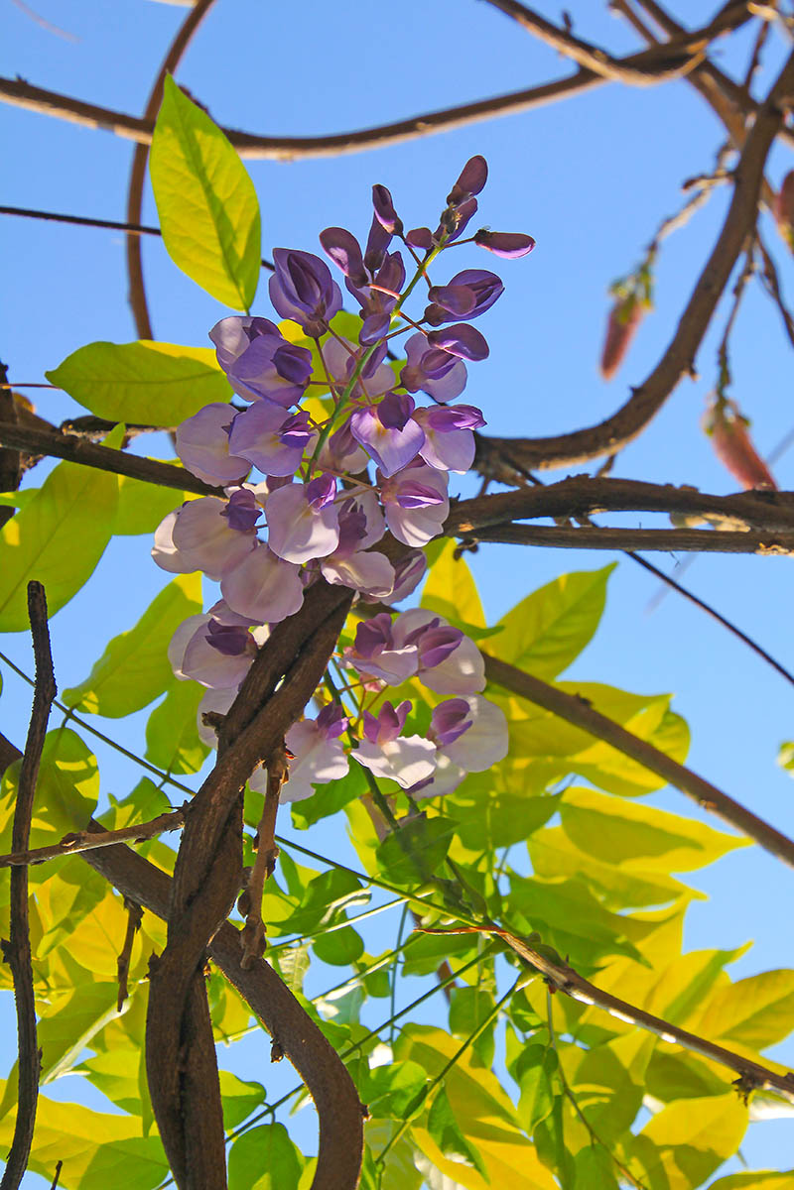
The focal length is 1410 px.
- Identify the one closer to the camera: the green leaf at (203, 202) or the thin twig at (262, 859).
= thin twig
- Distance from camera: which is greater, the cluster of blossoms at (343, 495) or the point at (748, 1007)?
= point at (748, 1007)
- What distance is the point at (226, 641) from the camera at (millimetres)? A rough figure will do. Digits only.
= 346
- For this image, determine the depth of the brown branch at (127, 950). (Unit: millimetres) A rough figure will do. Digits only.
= 345
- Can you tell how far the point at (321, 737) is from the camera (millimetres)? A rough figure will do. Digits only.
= 369
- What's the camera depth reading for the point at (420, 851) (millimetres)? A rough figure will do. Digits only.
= 364
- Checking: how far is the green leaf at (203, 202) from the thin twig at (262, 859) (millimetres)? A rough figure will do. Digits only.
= 176
